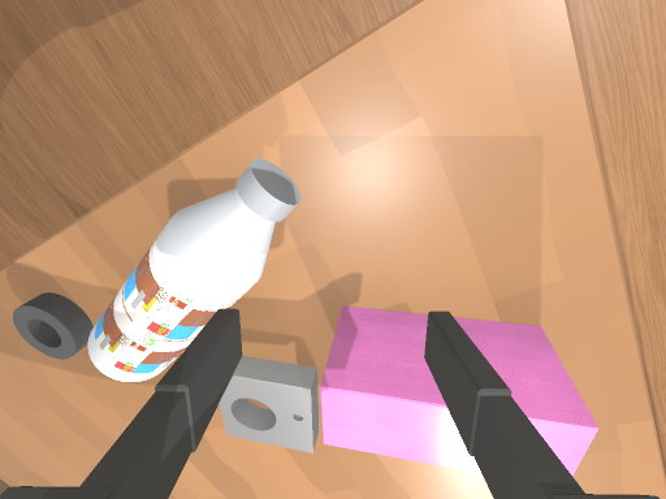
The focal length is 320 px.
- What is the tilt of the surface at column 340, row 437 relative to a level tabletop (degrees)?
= 0
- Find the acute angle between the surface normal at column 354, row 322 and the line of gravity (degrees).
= 90
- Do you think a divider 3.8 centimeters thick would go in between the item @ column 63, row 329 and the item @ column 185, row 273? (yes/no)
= Yes.
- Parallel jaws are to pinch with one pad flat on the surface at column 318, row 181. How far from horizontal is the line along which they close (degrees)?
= 90
